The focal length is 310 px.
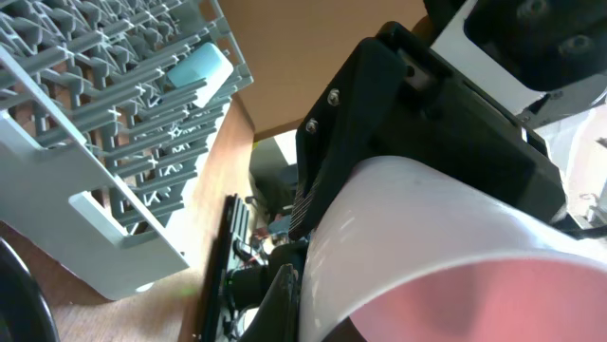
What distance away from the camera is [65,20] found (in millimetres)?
331

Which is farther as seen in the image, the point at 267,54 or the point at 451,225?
the point at 267,54

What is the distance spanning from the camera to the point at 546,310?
81 millimetres

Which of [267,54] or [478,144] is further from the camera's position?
[267,54]

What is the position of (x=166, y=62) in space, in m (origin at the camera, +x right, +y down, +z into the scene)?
(-0.194, -0.155, 0.433)

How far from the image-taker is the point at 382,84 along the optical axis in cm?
11.4

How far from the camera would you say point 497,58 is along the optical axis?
13.1 centimetres

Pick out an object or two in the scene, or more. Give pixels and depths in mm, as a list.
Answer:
- blue cup (198, 69): 472 mm

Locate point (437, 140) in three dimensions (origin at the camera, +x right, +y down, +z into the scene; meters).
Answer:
(0.055, -0.013, 0.126)

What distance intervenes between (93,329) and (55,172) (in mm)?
160

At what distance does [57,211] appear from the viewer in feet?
0.78

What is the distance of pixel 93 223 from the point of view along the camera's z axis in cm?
25.0

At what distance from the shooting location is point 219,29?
607mm

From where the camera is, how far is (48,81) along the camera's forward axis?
0.31m

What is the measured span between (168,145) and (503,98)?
429mm

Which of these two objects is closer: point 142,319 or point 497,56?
point 497,56

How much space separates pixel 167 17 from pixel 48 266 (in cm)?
45.9

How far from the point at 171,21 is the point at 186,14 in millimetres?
35
